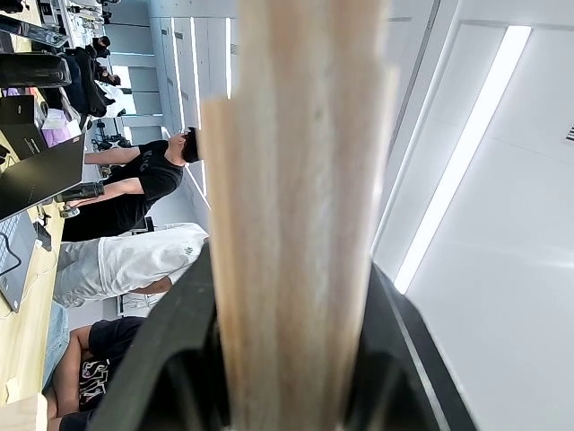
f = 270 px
### Which is at less depth: point (23, 102) or point (343, 390)?
point (343, 390)

### How far away does point (268, 410) sit from the point where this was shot in centimetres?
6.4

### Who's closer to the camera, point (23, 224) or point (343, 354)?
point (343, 354)

